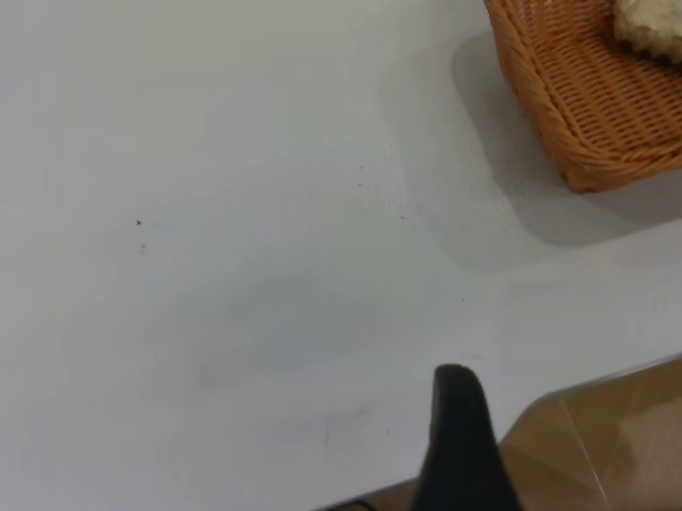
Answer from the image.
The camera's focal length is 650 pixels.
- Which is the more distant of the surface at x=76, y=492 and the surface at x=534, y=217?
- The surface at x=534, y=217
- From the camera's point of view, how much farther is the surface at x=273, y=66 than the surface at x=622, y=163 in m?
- 0.16 m
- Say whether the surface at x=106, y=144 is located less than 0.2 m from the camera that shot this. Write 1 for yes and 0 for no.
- 0
